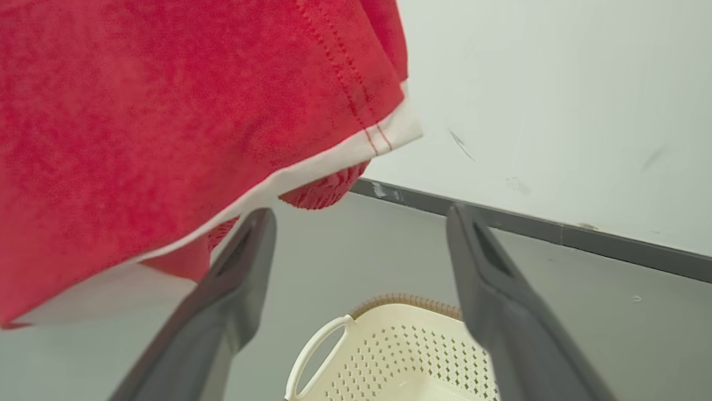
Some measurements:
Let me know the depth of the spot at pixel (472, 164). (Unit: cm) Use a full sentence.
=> The distance between the lens and the spot at pixel (472, 164) is 70 cm.
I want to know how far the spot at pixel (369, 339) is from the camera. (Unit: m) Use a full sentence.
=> The spot at pixel (369, 339) lies at roughly 0.51 m from the camera.
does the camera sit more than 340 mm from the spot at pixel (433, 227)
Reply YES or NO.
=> YES
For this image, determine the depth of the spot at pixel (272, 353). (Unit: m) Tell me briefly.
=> The depth of the spot at pixel (272, 353) is 0.66 m.
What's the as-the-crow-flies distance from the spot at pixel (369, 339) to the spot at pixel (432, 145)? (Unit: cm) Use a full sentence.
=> A string stretched from the spot at pixel (369, 339) to the spot at pixel (432, 145) would measure 36 cm.
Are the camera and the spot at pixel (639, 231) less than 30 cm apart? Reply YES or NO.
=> NO
